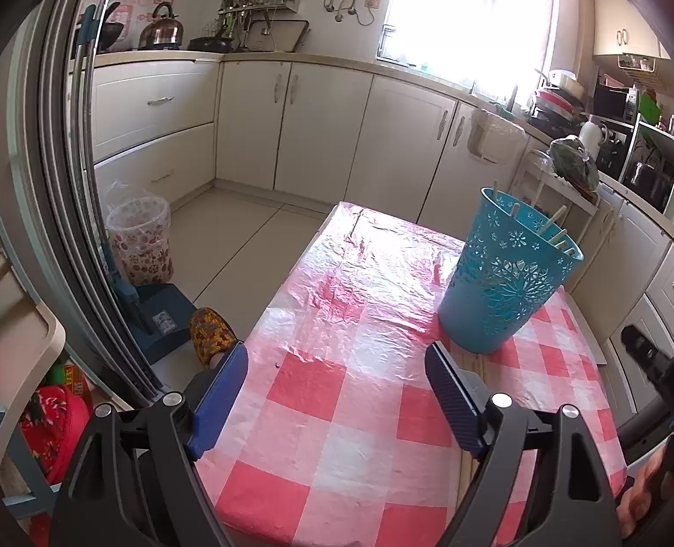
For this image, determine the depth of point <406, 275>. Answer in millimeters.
Close to 361 mm.
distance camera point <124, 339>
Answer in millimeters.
It's 380 mm away.
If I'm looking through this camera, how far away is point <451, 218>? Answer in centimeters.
119.1 cm from the camera.
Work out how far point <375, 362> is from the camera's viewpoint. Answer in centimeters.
Close to 24.2 cm.
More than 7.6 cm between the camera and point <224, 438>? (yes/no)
yes
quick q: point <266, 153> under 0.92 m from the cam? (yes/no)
no
